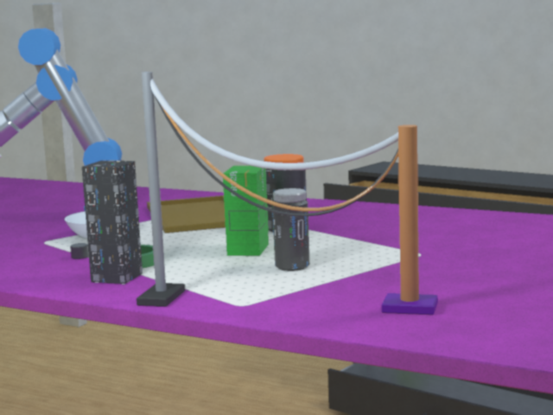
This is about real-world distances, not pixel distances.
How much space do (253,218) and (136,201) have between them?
9.23 inches

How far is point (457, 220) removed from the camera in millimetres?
2101

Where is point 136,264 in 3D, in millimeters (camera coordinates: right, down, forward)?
(-247, 99, 1739)

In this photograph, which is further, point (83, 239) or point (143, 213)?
point (143, 213)

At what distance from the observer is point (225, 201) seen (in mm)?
1848

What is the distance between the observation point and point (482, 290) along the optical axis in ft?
5.201

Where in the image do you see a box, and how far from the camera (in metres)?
(112,221), 1.685 metres

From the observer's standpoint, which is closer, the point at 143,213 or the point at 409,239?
the point at 409,239

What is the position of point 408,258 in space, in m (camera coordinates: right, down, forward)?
(0.197, 0.077, 1.480)

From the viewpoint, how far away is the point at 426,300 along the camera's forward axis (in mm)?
1496

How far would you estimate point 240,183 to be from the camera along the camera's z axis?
1.836 m

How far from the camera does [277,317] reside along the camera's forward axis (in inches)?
58.68

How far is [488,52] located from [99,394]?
256.5 centimetres

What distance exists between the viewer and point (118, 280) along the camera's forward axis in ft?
5.592

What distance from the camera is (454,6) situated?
4.705m

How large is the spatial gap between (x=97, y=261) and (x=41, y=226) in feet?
1.750

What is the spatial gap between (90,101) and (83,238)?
2.647 metres

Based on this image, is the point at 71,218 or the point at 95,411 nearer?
the point at 71,218
